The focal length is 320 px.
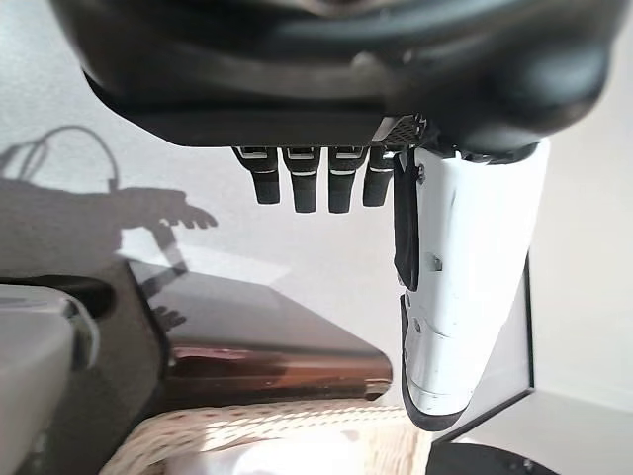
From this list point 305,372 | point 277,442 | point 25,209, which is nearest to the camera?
point 277,442

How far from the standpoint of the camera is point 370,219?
89.0 centimetres

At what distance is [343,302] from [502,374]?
3.073 ft

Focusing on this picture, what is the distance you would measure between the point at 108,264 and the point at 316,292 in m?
0.430

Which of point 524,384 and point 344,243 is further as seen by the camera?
point 524,384

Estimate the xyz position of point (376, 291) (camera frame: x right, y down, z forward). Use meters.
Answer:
(0.138, 0.166, 0.901)

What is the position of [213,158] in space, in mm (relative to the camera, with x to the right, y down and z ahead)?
(-224, -144, 625)

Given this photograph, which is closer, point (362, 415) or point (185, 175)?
point (362, 415)

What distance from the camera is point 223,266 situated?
0.633 metres

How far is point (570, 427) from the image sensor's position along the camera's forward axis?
109.4 centimetres

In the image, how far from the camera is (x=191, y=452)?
0.196 metres

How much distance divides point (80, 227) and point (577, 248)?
1.612 meters

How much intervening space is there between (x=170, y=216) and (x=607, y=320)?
157.3 cm

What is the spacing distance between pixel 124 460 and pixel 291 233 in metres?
0.569

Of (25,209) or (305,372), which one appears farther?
(25,209)

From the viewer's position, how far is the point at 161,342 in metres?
0.255

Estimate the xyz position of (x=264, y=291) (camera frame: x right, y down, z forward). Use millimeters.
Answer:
(-122, 114, 617)

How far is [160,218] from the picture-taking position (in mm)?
565

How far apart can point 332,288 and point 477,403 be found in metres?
0.838

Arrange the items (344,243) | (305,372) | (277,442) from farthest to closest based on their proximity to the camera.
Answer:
(344,243), (305,372), (277,442)

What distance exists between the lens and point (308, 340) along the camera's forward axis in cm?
36.1

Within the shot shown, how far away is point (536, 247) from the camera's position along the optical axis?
1399mm

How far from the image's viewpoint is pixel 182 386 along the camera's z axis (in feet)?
0.804
